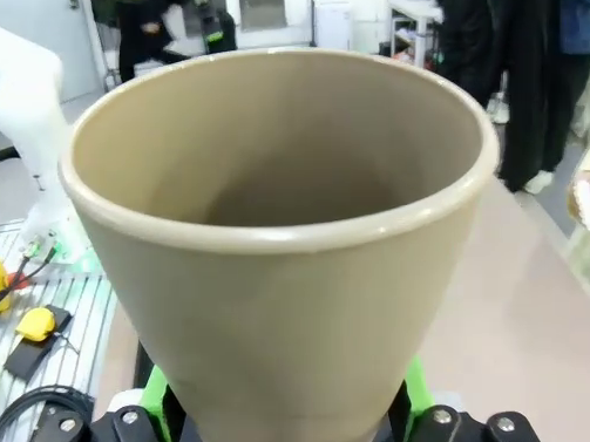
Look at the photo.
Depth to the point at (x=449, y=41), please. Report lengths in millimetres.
Looks like 1948 mm.
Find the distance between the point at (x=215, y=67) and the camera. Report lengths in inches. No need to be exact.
It's about 4 in away.
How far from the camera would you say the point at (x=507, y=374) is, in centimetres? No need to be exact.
About 38 cm from the camera.
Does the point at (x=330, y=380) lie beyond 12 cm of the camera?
no
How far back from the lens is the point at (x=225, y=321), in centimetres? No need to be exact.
I'd estimate 6 cm.
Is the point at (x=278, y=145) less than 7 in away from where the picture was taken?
yes
